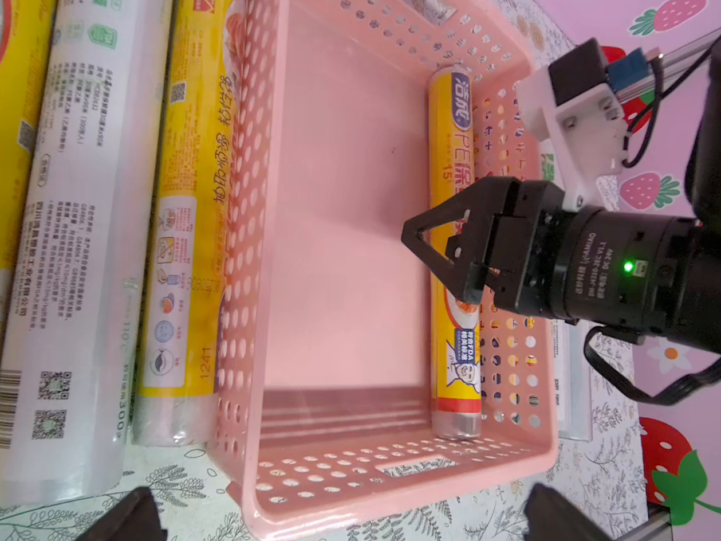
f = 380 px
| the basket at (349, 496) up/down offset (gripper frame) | 8.3 cm down |
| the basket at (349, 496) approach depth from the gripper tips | 5.9 cm |
